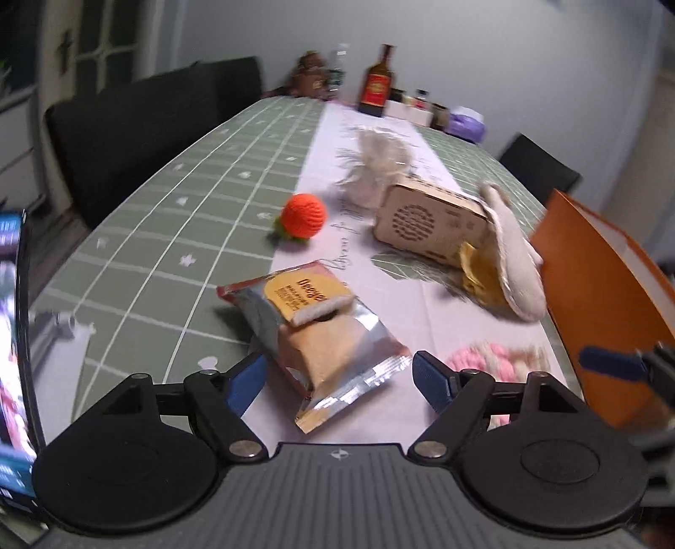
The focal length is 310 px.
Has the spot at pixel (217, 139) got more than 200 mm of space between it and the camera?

yep

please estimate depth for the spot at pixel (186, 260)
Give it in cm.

25.4 cm

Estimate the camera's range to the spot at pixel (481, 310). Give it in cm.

29.8 cm

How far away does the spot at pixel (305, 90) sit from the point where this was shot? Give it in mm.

926 mm

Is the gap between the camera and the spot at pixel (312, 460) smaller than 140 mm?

yep

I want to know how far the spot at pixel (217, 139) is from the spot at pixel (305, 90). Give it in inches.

23.8 in

